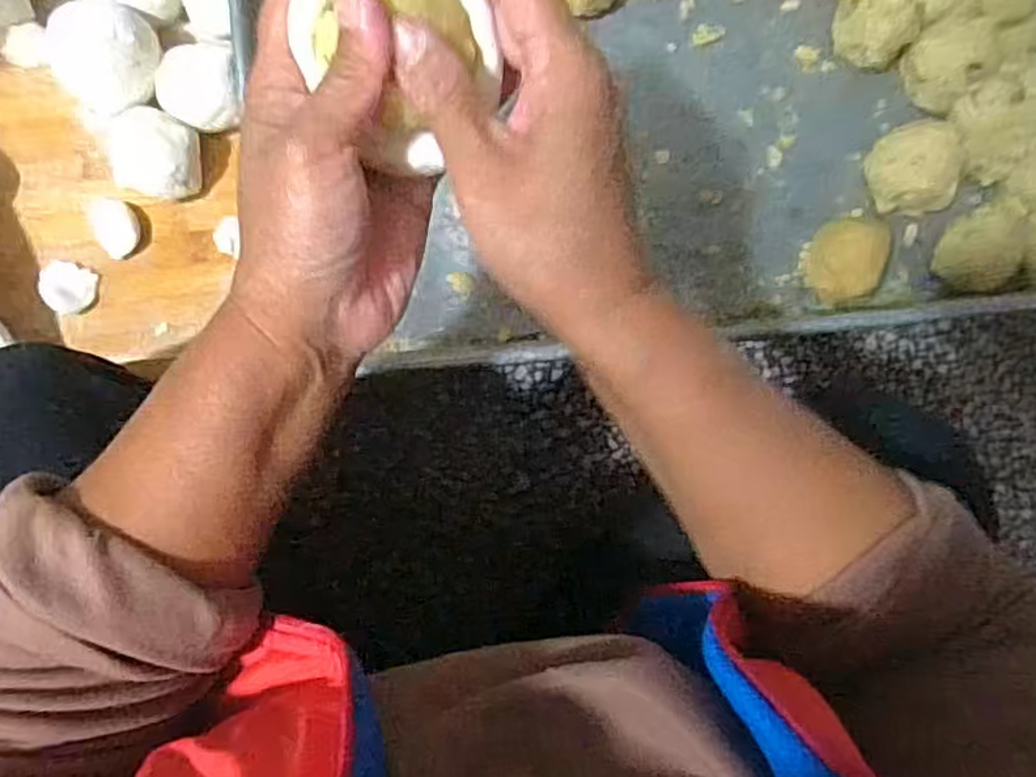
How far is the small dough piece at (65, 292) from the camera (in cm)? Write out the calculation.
Edge pixels: (37, 288), (99, 288)
Real size ~ 3.8 cm
Size in the image = 99 - 37 = 62 px
Focal length ~ 760 px
Depth = focal length * real size / size in the image = 760 * 3.8 / 62 = 46.6 cm
